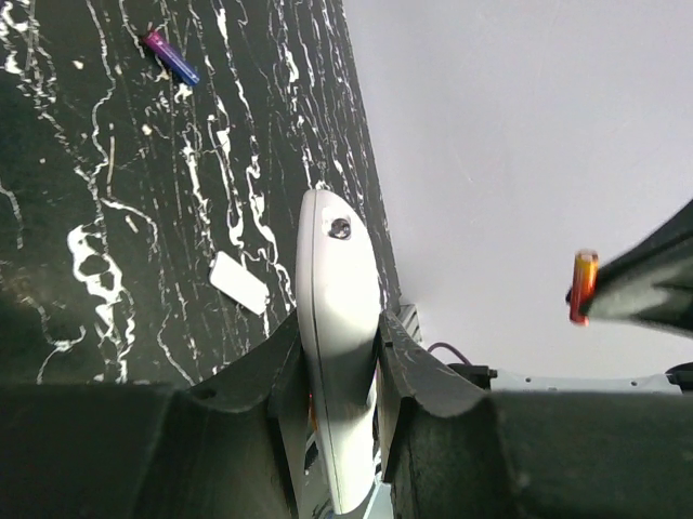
Range to the surface at (585, 26), in centimeters?
About 63.9 cm from the camera.
which of the surface at (534, 70) and the surface at (428, 355) does the camera see from farther away
Probably the surface at (534, 70).
How far are the surface at (509, 41) and the surface at (208, 396) from each other, in centimeters?
I get 77.3 cm.
Quick one: depth of the surface at (455, 127), in centimeters?
73.5 cm.
nearer the camera? the surface at (509, 41) or the surface at (208, 396)
the surface at (208, 396)
Please compute the straight-line distance between the surface at (428, 355) and the surface at (127, 214). (in centimeters)
I'd say 21.2 cm.
